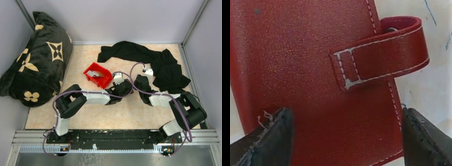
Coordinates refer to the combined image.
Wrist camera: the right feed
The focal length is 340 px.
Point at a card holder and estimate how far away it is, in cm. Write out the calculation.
Position in the image: (297, 42)
Edge pixels: (235, 101), (426, 46)
Apparent size = √((426 - 235)² + (101 - 46)²) = 199 px
Actual size ≈ 9.0 cm
Depth = focal length · actual size / apparent size = 340 · 9.0 / 199 = 15.4 cm
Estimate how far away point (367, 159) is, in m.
0.162
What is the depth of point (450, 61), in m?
0.213
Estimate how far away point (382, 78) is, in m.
0.157
